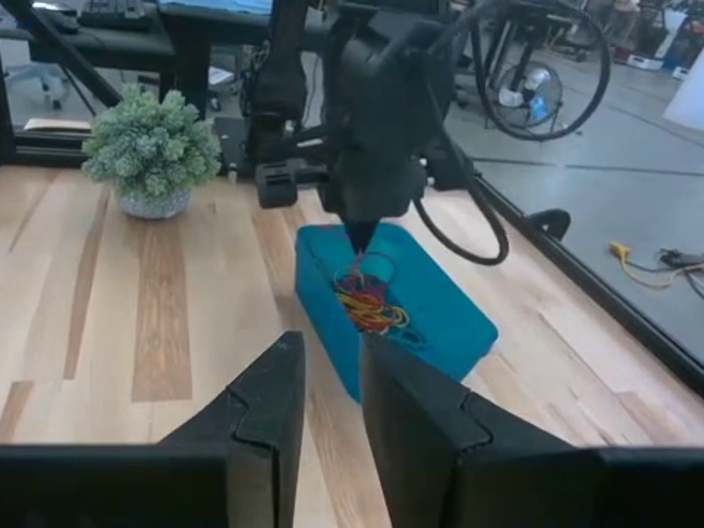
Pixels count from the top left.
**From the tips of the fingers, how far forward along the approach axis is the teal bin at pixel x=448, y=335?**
12 in from the fingertips.

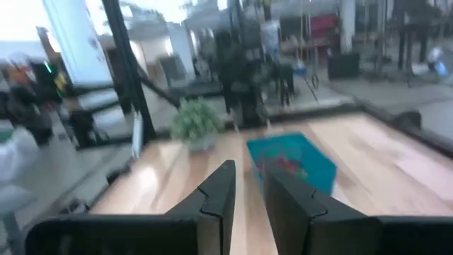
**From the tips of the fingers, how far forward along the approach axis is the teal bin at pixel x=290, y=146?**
15 in from the fingertips.

